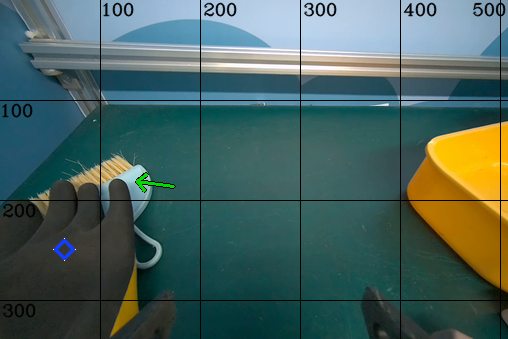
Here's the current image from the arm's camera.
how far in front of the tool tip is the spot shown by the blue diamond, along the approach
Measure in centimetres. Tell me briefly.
4.0 cm ahead.
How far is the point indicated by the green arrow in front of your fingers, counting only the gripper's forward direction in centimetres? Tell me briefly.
Something like 12.2 cm.
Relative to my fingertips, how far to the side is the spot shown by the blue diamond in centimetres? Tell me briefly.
Just about 15.0 cm to the left.
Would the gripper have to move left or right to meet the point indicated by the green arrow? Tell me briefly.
Left, judging by the image.
